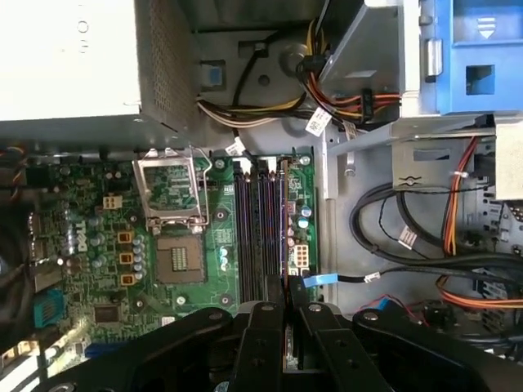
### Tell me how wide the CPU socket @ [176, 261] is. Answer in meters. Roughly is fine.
I'd estimate 0.04 meters.

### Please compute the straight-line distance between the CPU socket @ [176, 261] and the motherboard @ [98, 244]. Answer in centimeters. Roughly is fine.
Estimated: 7 centimeters.

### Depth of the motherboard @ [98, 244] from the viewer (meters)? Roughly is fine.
It's 0.27 meters away.

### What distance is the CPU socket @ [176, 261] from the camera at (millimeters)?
It's roughly 278 millimeters from the lens.

